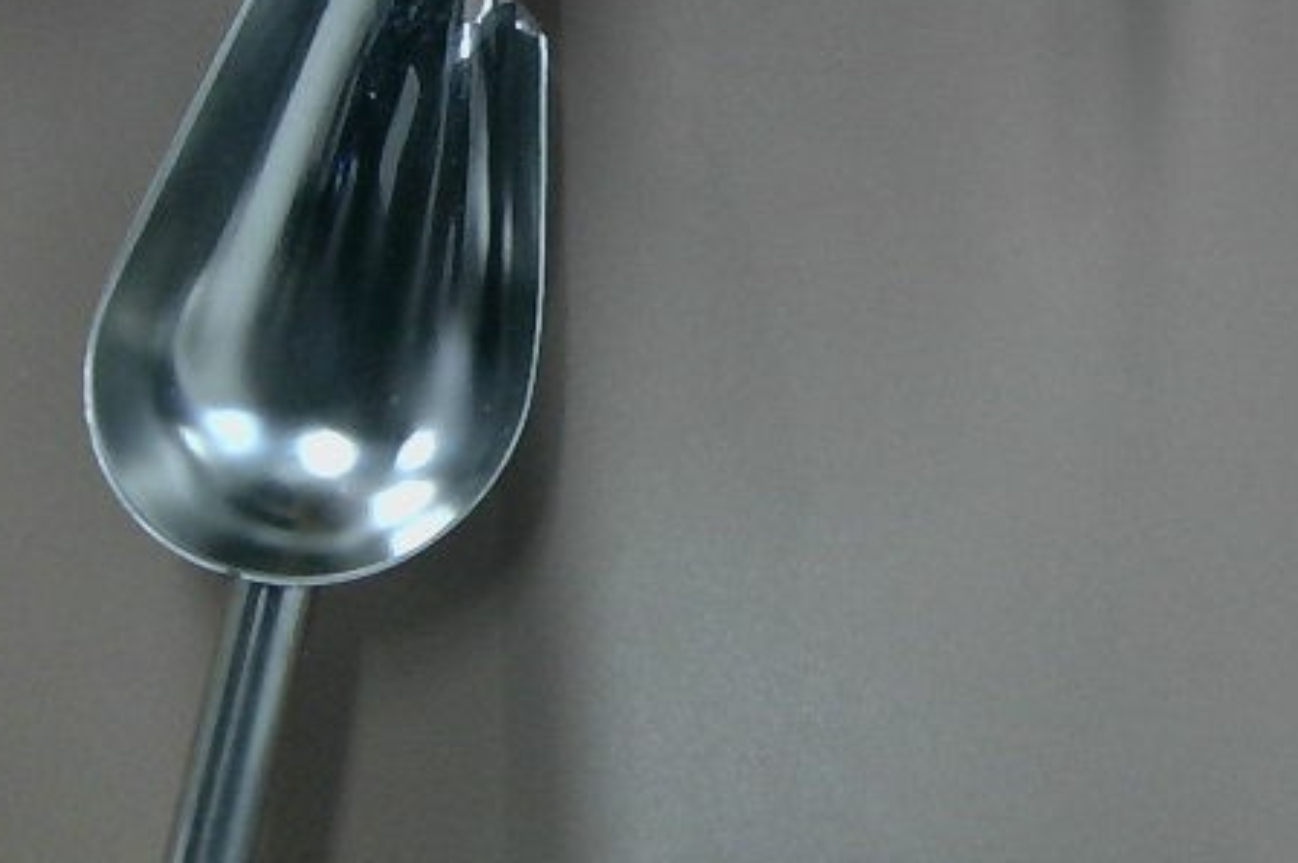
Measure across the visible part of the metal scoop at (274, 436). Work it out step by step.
Actual size ≈ 8.5 cm
Edge pixels: (87, 353), (460, 520)
Size in the image = √((460 - 87)² + (520 - 353)²) = 409 px
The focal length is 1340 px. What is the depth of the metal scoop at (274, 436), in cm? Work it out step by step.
Distance from the camera = focal length · actual size / size in the image = 1340 · 8.5 / 409 = 27.8 cm
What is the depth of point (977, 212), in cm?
33.9
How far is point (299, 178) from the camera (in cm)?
29.3
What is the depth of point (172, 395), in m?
0.281
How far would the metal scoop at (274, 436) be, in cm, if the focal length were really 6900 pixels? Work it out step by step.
Distance from the camera = focal length · actual size / size in the image = 6900 · 8.5 / 409 = 143.4 cm
